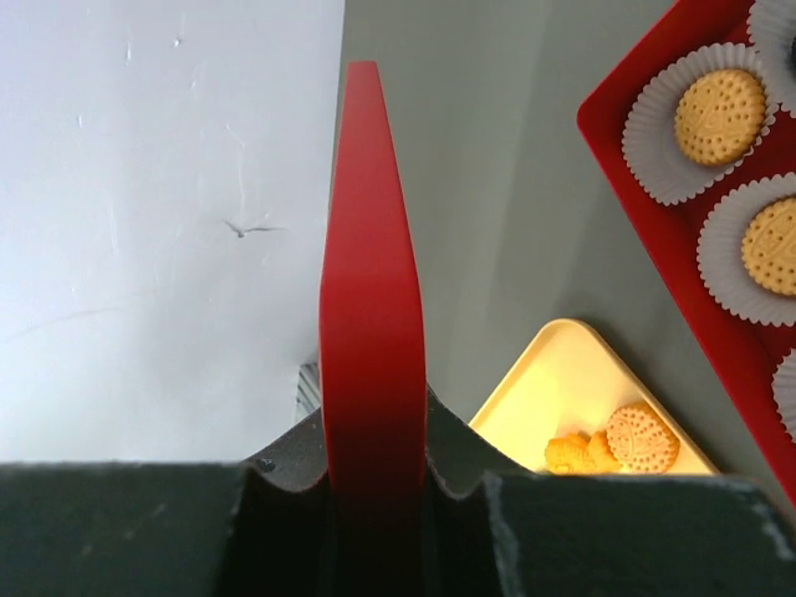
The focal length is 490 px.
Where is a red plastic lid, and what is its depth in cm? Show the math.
Pixel: (371, 316)
Edge pixels: (320, 298), (419, 292)
Span in pixels = √((419 − 320)² + (298 − 292)²) = 99 px
Physical span ≈ 1.3 cm
Depth = focal length × physical span / span in pixels = 490 × 1.3 / 99 = 6.4 cm
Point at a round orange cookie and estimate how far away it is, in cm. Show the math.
Pixel: (769, 239)
Edge pixels: (768, 205), (768, 289)
Span in pixels = 289 − 205 = 84 px
Physical span ≈ 4.2 cm
Depth = focal length × physical span / span in pixels = 490 × 4.2 / 84 = 24.5 cm
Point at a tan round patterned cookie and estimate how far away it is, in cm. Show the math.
Pixel: (719, 117)
Edge pixels: (720, 70), (720, 164)
Span in pixels = 164 − 70 = 94 px
Physical span ≈ 4.8 cm
Depth = focal length × physical span / span in pixels = 490 × 4.8 / 94 = 25.0 cm
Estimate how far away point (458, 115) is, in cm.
46.0
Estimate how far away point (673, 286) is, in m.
0.25
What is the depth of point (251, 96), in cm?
67.5
